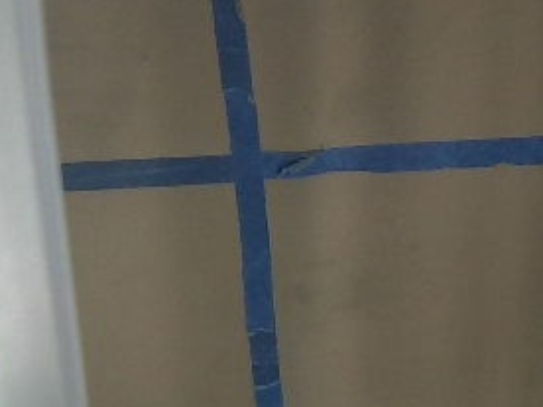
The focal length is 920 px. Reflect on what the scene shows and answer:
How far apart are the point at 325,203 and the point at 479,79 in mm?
67

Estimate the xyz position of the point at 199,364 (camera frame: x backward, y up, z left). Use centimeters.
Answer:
(-33.7, -5.8, 2.6)

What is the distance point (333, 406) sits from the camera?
34.0 centimetres

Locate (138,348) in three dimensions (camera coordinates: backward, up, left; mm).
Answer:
(-337, -52, 47)

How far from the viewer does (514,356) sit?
32.9 cm

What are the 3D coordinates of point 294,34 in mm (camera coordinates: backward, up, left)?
(-295, 54, -7)

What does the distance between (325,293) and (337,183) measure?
0.136 feet

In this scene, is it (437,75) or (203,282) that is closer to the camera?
(437,75)

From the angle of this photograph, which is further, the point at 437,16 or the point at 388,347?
the point at 388,347

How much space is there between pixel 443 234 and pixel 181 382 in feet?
0.360

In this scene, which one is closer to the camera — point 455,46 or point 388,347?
point 455,46

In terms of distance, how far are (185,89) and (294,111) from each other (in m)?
0.036

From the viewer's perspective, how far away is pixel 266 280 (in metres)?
0.325

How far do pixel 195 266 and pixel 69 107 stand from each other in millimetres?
68

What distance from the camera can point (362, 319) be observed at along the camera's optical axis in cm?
32.8

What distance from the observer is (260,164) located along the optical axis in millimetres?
311

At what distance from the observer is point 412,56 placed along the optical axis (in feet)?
0.967

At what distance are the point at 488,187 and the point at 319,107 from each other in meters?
0.064

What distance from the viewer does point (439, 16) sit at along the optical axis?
290 mm

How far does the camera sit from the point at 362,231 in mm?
316

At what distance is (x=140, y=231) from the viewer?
1.055 feet
